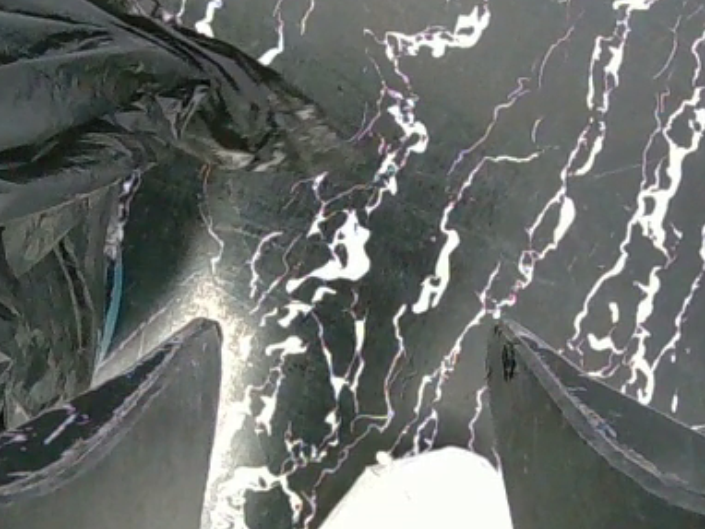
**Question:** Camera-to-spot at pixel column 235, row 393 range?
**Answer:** 411 mm.

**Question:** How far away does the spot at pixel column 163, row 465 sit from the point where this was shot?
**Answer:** 105 mm.

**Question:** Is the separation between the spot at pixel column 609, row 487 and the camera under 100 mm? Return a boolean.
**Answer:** True

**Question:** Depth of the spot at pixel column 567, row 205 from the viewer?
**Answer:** 430 mm.

